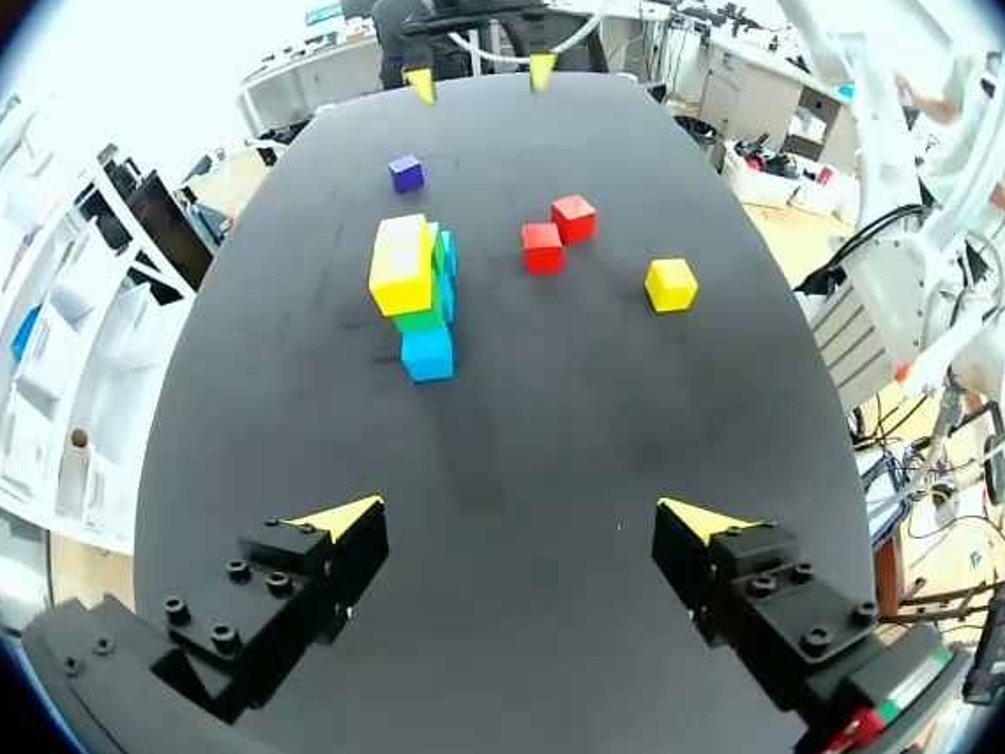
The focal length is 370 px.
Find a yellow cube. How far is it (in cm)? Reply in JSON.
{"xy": [672, 285], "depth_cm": 26.0}
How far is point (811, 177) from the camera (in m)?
1.451
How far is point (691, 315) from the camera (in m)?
0.285
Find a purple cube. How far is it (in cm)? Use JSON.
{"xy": [405, 170], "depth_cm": 35.7}
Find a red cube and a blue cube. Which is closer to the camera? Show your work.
Red cube: at (539, 237), depth ≈ 28.9 cm
Blue cube: at (424, 350), depth ≈ 24.1 cm
Depths: 24.1 < 28.9
Answer: blue cube
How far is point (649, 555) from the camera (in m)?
0.200
